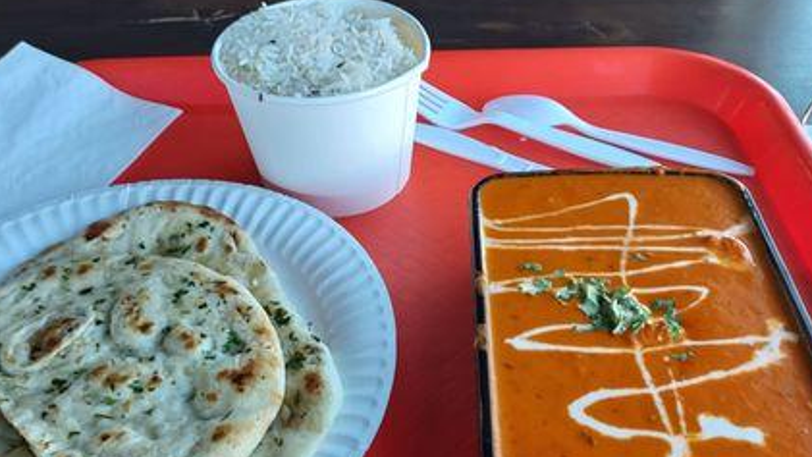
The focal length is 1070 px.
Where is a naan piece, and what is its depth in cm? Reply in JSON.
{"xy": [126, 376], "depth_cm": 42.0}
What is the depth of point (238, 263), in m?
0.47
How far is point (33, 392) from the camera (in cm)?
41.7
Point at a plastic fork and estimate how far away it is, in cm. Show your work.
Location: (537, 132)
Opposite edges: (419, 101), (656, 164)
Size in the image = √((656 - 419)² + (164 - 101)²) = 245 px
Physical size ≈ 13.4 cm
Depth = focal length · physical size / size in the image = 1070 · 13.4 / 245 = 58.5 cm
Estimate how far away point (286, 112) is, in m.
0.48
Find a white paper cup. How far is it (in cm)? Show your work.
Location: (336, 126)
Opposite edges: (265, 180), (429, 54)
Size in the image = √((429 - 265)² + (180 - 54)²) = 207 px
Physical size ≈ 9.6 cm
Depth = focal length · physical size / size in the image = 1070 · 9.6 / 207 = 49.6 cm
